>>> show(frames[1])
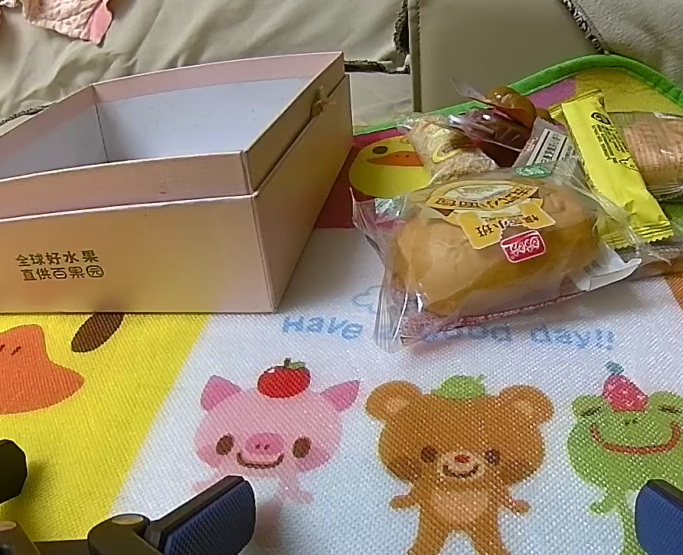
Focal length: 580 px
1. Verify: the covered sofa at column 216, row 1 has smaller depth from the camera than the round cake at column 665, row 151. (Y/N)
N
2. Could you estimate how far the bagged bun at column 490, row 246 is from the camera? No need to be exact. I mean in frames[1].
8 inches
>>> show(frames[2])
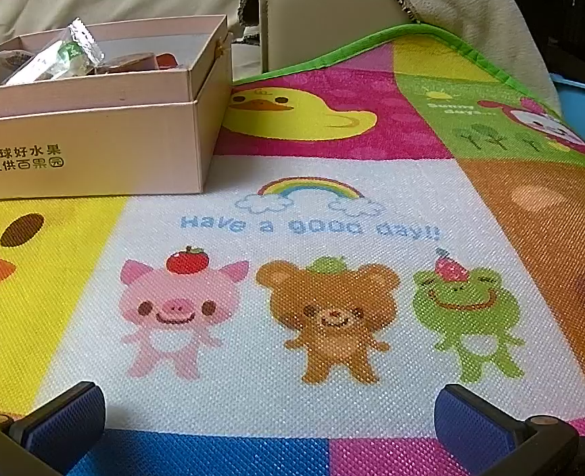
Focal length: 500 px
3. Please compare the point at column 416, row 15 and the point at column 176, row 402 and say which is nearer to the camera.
The point at column 176, row 402
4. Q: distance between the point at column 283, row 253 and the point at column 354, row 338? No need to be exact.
2 inches
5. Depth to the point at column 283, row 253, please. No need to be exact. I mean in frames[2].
9 inches
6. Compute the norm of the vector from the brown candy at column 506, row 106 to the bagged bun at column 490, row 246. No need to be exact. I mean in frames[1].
7 inches
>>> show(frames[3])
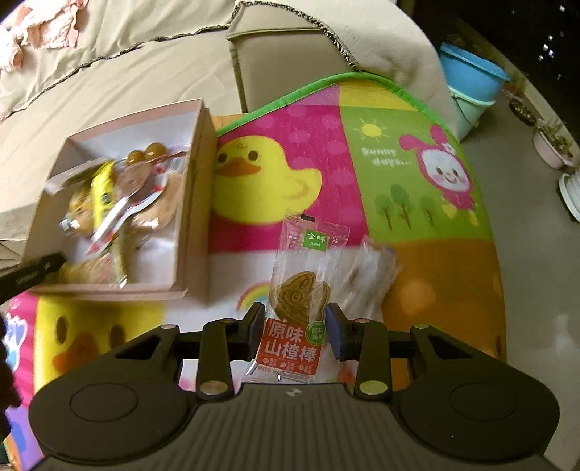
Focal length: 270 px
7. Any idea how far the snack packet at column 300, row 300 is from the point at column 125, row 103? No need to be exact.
24 inches
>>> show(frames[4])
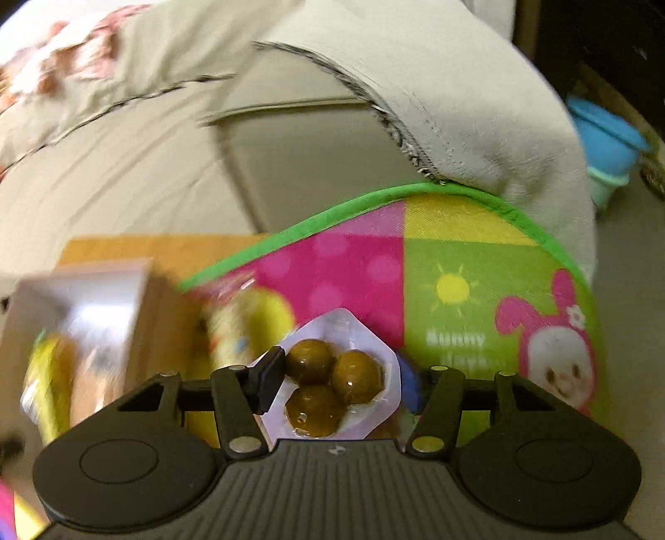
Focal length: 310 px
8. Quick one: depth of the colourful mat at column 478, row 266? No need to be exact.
9 inches
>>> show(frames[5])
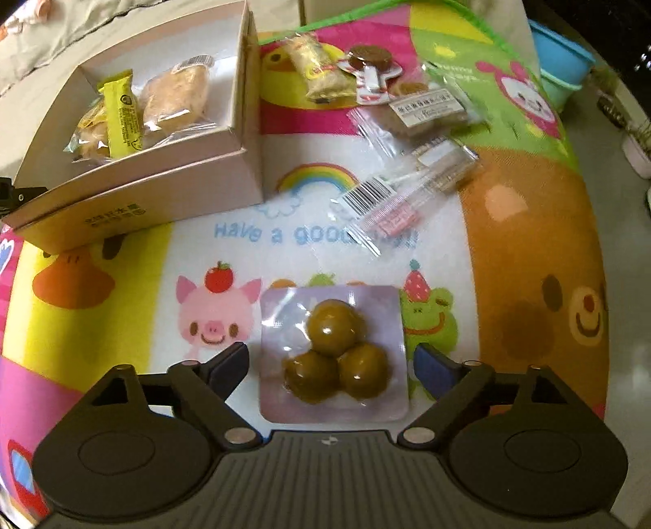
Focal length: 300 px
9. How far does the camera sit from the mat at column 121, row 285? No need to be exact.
7 inches
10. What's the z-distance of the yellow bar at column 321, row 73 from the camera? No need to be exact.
8 inches
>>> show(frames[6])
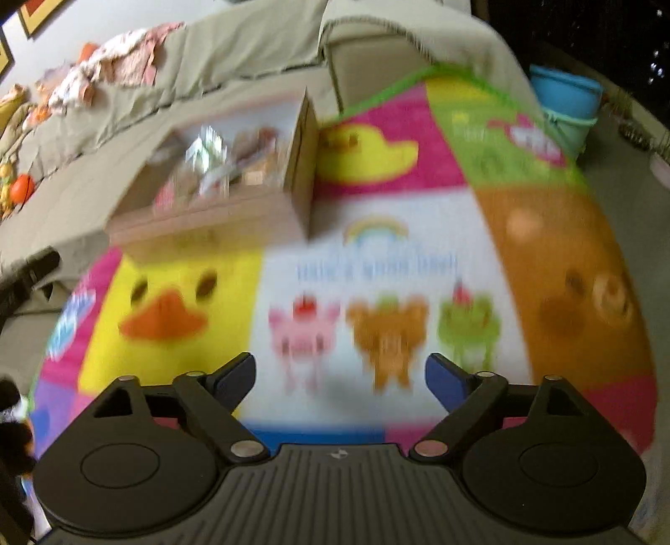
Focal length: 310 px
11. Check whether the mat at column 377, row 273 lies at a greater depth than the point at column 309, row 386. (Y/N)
Y
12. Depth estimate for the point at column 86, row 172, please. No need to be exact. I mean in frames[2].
10 inches
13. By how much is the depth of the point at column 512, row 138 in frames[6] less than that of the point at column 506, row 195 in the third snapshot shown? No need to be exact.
25 inches
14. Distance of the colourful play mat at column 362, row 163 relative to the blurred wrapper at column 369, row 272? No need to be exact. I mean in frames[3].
5 inches
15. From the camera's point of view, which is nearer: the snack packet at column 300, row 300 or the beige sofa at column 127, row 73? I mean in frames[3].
The snack packet
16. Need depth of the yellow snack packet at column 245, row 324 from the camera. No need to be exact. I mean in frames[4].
8 inches
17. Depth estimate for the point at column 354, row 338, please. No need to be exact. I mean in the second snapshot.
7 inches
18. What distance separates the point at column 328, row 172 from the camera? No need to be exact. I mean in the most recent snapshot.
12 inches
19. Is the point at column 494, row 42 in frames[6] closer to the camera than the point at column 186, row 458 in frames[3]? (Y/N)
N
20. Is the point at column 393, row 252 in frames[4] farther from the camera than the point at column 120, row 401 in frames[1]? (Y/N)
Y
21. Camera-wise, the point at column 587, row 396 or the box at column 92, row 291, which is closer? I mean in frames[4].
The point at column 587, row 396
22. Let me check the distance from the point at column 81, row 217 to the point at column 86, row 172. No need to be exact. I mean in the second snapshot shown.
1 inch
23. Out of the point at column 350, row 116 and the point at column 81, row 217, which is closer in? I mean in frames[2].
The point at column 81, row 217
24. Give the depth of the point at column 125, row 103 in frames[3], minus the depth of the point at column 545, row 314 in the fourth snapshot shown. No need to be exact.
10 inches
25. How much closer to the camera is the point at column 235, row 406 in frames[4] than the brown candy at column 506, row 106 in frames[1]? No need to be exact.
11 inches
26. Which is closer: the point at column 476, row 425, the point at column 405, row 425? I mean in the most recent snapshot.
The point at column 476, row 425
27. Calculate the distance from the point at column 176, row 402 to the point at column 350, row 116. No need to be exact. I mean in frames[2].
11 inches
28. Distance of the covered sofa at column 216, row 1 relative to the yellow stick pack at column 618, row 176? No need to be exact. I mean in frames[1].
38 inches
